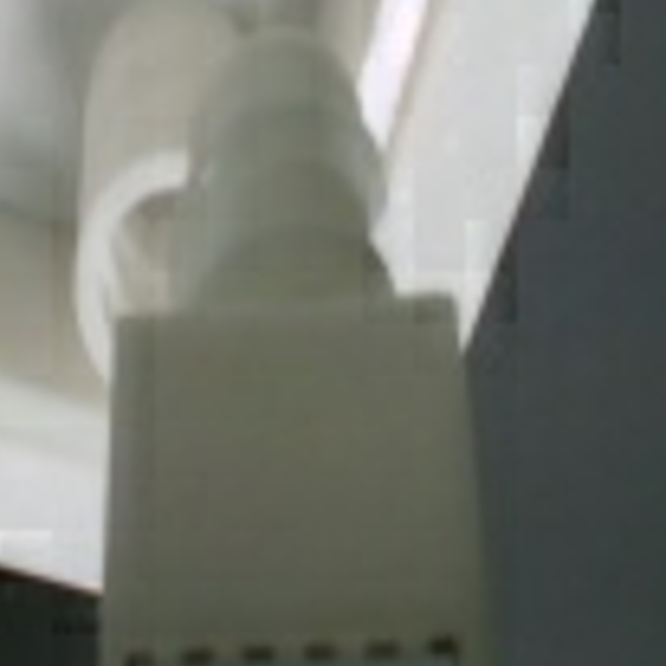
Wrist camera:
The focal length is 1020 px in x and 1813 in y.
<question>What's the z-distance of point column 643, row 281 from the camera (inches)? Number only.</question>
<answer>8.2</answer>
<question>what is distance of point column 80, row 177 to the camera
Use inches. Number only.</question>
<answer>6.8</answer>
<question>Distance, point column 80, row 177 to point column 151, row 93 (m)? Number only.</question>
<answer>0.027</answer>
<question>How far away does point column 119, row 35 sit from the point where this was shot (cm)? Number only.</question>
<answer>15.9</answer>
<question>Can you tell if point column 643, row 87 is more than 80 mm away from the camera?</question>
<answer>Yes</answer>
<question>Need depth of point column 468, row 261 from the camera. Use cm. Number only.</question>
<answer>16.2</answer>
